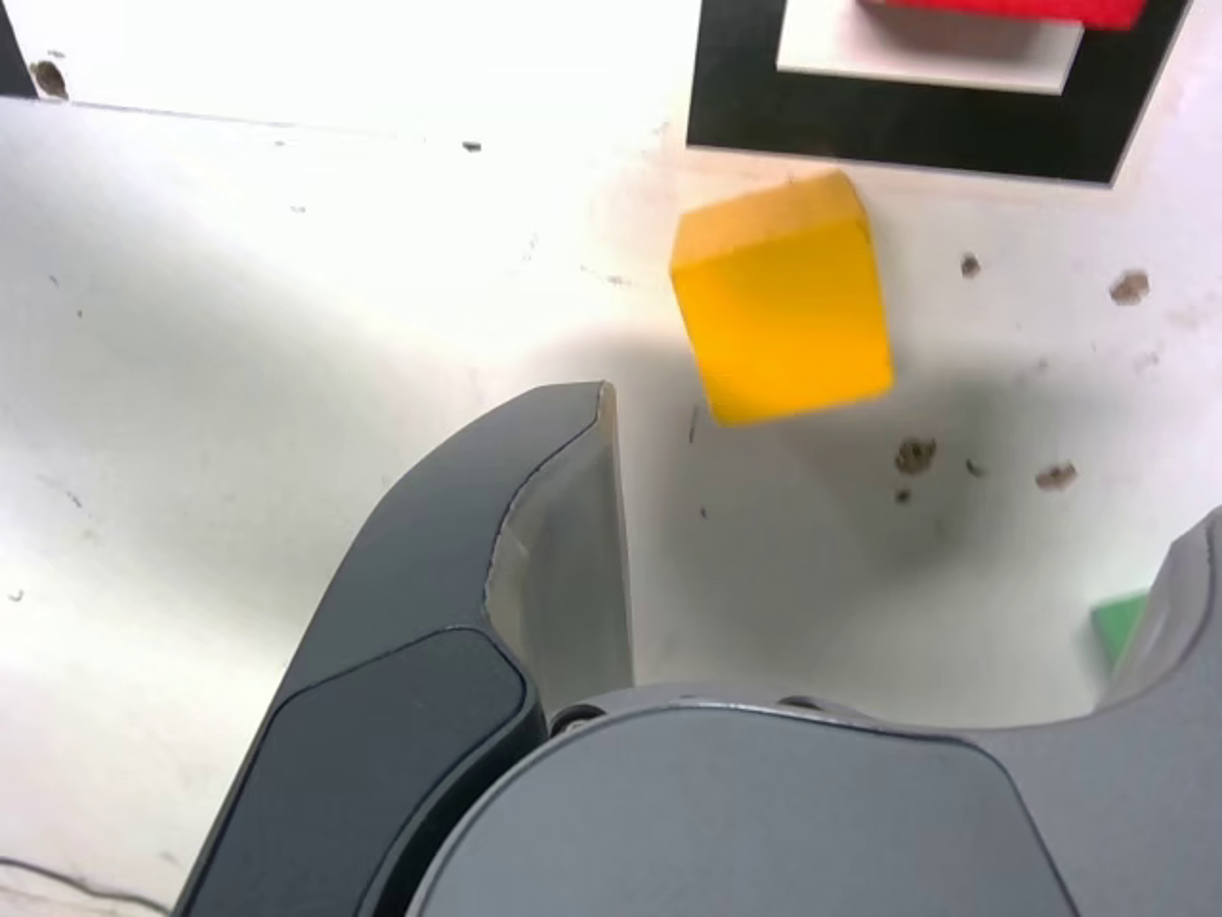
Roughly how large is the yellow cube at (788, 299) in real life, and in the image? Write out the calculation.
True span ≈ 3.8 cm
Edge pixels: (685, 325), (874, 278)
Apparent span = √((874 − 685)² + (325 − 278)²) = 195 px
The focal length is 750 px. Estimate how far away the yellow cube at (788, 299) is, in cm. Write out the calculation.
Distance = focal length × true span ÷ apparent span = 750 × 3.8 ÷ 195 = 14.6 cm
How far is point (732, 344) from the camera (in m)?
0.16
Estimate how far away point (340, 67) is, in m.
0.18
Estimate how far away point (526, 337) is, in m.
0.21
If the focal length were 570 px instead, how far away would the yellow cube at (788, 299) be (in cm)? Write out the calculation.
Distance = focal length × true span ÷ apparent span = 570 × 3.8 ÷ 195 = 11.1 cm
